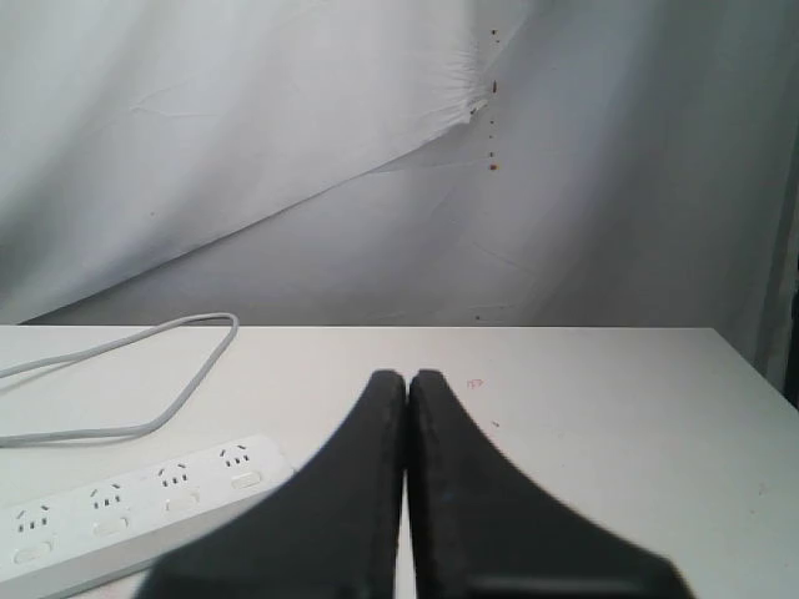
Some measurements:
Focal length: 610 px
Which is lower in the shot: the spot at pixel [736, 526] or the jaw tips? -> The spot at pixel [736, 526].
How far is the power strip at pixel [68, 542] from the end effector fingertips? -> Approx. 0.340 meters.
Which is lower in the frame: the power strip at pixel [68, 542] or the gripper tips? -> The power strip at pixel [68, 542].
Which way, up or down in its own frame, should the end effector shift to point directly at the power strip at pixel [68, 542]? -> Down.
